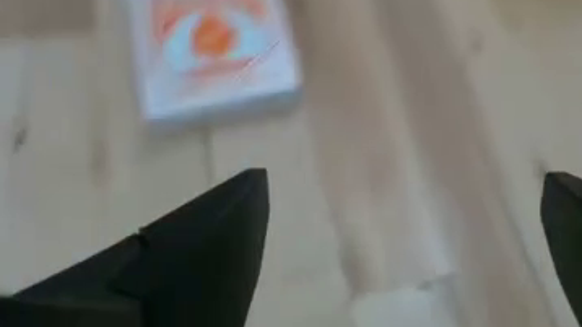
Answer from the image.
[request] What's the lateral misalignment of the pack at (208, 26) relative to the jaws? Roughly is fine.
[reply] 8 cm to the left
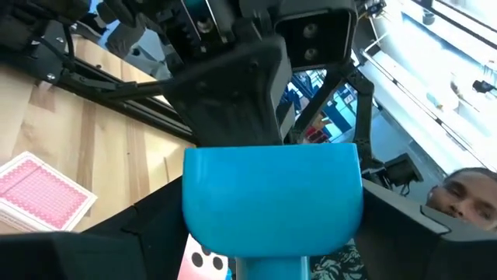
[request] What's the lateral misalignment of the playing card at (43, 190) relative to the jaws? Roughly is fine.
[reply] 23 cm to the left
